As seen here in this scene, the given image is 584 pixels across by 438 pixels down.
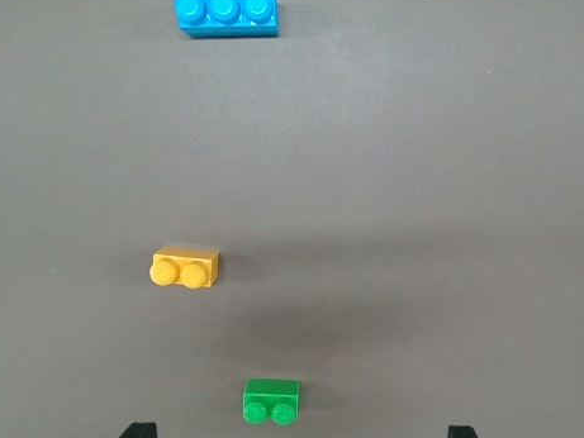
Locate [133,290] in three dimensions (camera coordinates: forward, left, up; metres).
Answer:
(0.579, 0.182, -0.083)

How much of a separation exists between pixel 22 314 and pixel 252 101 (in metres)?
0.363

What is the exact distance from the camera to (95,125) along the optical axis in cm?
55.1

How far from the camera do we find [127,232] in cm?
56.8

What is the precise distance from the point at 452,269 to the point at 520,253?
0.081 metres

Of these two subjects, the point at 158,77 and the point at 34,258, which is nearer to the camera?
the point at 158,77

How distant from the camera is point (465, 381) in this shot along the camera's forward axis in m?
0.579

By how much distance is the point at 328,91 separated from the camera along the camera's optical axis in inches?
20.97

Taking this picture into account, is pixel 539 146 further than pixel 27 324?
No

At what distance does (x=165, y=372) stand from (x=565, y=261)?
0.496m

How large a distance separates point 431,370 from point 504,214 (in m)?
0.207

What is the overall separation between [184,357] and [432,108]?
1.332 feet

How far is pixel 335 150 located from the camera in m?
0.542

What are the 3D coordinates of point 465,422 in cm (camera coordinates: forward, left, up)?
(58.8, -21.9, -25.7)

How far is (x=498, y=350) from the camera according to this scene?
570 mm

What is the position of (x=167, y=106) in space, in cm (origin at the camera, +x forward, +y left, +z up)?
(54.4, 13.1, 11.8)

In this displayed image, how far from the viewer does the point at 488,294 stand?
0.560 metres

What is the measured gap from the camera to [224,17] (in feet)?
1.584

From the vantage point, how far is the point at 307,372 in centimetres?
58.6

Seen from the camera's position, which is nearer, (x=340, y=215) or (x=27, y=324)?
(x=340, y=215)

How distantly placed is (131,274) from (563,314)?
0.514 m
